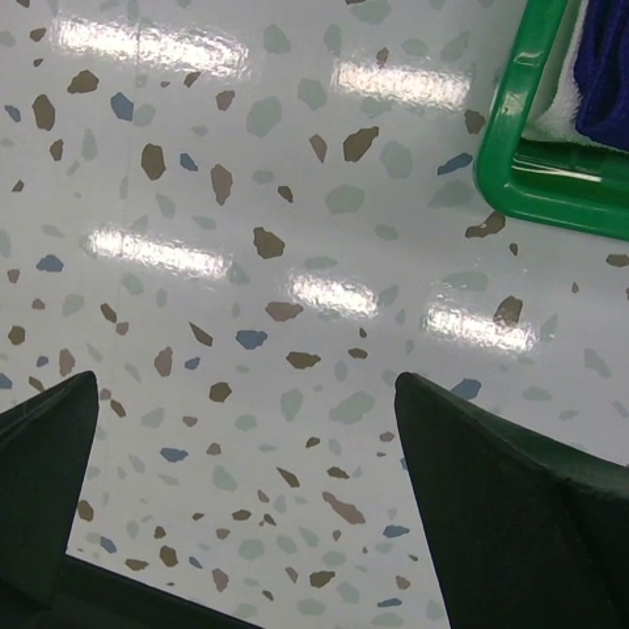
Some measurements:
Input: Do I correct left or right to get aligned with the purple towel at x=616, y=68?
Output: Right
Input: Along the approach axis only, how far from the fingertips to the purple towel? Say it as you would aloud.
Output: Ninety-eight millimetres
